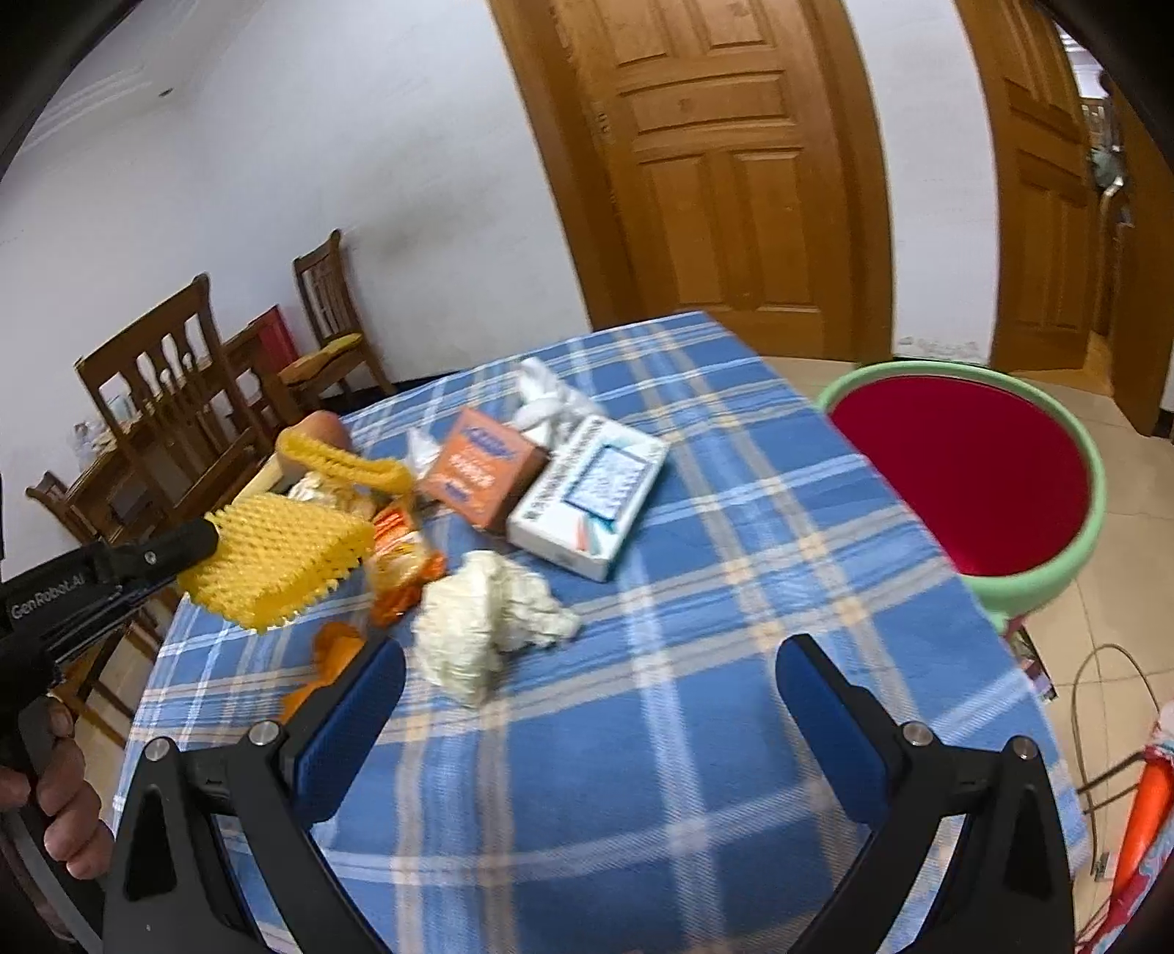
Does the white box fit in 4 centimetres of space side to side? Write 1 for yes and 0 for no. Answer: 0
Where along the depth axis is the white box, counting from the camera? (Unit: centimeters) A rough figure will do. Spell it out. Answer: Twenty-one centimetres
